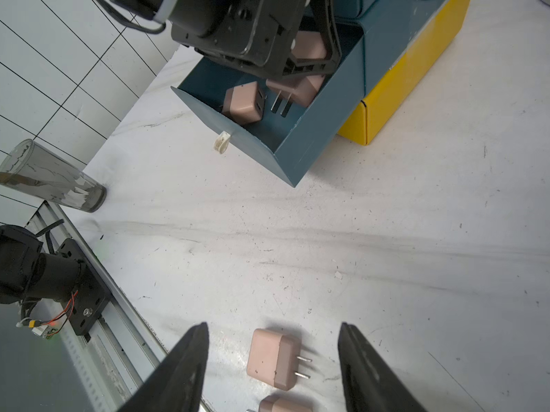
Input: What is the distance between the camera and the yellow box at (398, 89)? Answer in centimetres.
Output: 28.0
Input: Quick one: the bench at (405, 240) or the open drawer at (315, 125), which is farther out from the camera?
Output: bench
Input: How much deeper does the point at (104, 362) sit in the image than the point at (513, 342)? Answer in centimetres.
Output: 12.7
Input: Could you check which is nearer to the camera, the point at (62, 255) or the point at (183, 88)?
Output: point at (183, 88)
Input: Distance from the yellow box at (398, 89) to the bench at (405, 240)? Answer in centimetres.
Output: 17.0
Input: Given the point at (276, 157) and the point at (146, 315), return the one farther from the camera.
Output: point at (146, 315)
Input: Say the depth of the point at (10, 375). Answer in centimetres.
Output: 36.7
